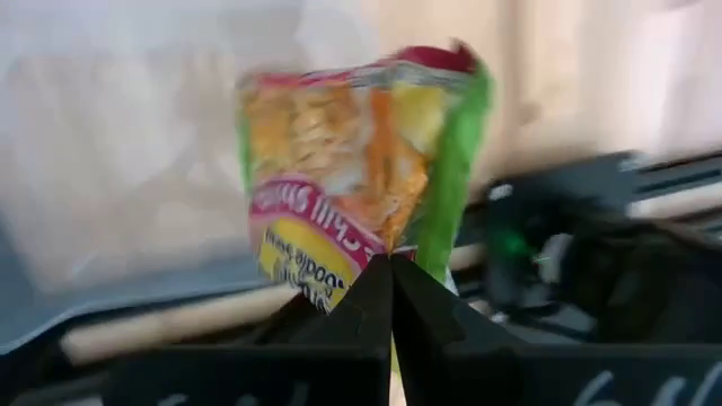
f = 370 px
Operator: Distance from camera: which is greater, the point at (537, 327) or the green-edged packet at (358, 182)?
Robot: point at (537, 327)
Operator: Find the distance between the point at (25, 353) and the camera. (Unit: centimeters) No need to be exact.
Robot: 22
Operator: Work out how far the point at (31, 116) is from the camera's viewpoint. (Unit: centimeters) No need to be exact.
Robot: 19
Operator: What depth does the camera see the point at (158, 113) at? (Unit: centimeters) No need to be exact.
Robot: 21
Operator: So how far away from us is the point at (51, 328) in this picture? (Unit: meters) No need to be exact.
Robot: 0.23
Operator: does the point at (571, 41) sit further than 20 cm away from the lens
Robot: Yep.
